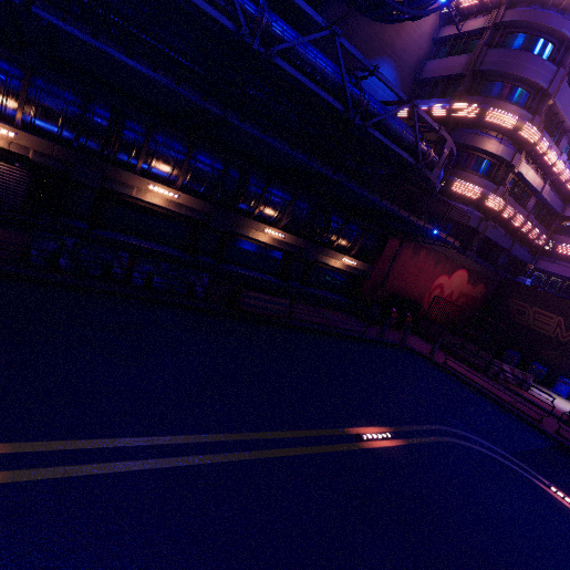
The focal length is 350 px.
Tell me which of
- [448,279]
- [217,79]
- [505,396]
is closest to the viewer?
[217,79]

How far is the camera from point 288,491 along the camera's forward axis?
546cm

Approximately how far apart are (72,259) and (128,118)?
232 inches

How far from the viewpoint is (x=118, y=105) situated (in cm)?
1222

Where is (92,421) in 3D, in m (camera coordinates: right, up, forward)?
(-2.94, -2.10, 5.42)

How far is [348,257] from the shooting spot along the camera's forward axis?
19335 mm

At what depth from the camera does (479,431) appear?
1115cm

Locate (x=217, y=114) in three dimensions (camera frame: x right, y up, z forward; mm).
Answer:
(-1752, 4446, 9670)

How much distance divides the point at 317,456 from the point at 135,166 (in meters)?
11.8

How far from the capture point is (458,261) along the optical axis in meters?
24.2

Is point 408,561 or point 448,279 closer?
point 408,561

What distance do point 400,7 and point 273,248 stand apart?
13.3m

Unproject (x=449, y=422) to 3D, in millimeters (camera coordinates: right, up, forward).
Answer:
(5292, -4418, 10912)

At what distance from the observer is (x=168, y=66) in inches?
537

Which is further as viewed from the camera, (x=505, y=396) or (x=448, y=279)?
(x=448, y=279)

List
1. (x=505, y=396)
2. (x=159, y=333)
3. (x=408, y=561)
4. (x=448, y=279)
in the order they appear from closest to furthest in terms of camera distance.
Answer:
1. (x=408, y=561)
2. (x=159, y=333)
3. (x=505, y=396)
4. (x=448, y=279)

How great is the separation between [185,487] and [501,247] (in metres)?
29.5

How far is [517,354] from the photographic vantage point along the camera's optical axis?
24.5m

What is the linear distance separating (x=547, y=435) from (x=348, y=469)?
1150 cm

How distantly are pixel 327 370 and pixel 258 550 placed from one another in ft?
23.4

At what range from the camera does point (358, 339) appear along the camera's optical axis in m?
16.5

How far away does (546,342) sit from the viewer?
2455 centimetres

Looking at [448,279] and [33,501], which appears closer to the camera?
[33,501]
